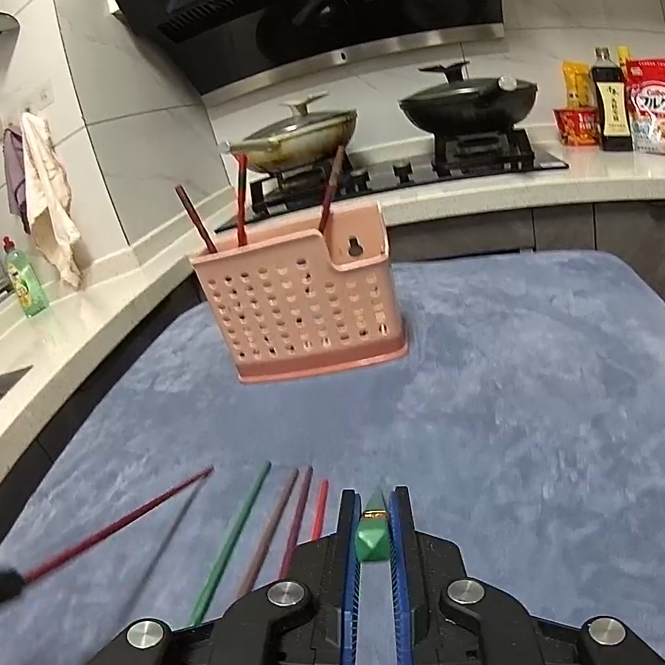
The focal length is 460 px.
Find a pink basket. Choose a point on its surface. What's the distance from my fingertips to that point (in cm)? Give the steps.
Where the fingertips would meet: pixel (380, 518), depth ≈ 12.9 cm
Pink basket: pixel (302, 302), depth ≈ 41.4 cm
Ahead = object depth - fingertip depth = 41.4 - 12.9 = 28.5 cm
Right of the fingertips ≈ -7.0 cm
Down from the fingertips ≈ -12.1 cm
Total distance = sqrt(ahead^2 + right^2 + down^2) = sqrt(28.5^2 + (-7.0)^2 + (-12.1)^2) = 31.7 cm
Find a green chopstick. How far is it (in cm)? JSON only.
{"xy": [249, 503], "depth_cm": 33.0}
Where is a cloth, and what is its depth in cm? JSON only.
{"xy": [49, 195], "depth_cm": 74.0}
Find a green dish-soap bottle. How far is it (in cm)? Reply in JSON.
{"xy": [28, 291], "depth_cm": 88.0}
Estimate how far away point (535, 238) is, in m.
0.760
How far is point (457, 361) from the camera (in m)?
0.423
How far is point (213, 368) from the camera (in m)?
0.521
